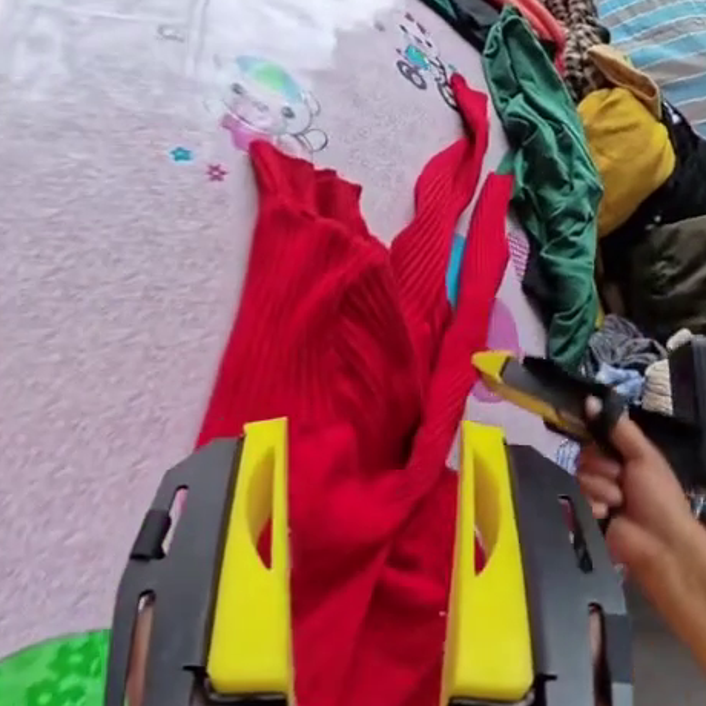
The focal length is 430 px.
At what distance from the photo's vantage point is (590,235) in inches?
26.47

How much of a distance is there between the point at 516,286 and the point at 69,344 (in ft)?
1.953

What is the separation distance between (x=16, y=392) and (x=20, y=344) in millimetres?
31

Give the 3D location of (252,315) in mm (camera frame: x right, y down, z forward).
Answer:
(-78, -31, 334)

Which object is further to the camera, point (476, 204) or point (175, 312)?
point (476, 204)

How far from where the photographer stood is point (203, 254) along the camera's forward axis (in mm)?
327

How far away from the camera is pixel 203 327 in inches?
12.34

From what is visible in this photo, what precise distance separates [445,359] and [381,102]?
1.148 feet

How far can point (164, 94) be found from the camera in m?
0.334

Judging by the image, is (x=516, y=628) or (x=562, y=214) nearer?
(x=516, y=628)

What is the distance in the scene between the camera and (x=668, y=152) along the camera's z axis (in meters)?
0.717

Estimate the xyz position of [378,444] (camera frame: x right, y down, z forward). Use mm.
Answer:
(23, 81, 379)

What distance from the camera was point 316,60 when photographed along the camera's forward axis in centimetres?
46.8

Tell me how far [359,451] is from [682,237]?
947mm

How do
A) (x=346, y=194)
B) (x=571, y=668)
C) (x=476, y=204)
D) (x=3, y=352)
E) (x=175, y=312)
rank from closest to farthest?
(x=571, y=668), (x=3, y=352), (x=175, y=312), (x=346, y=194), (x=476, y=204)

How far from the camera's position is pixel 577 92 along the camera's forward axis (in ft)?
2.540

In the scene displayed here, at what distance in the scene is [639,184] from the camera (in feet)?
2.362

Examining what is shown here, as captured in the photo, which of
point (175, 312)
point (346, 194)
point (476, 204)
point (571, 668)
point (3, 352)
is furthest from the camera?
point (476, 204)

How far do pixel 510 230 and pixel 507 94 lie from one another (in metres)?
0.323

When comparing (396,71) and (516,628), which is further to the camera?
(396,71)

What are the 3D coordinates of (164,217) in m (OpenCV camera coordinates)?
(-0.144, -0.109, 0.313)

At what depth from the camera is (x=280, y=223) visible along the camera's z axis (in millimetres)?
362

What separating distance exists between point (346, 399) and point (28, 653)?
12.19 inches
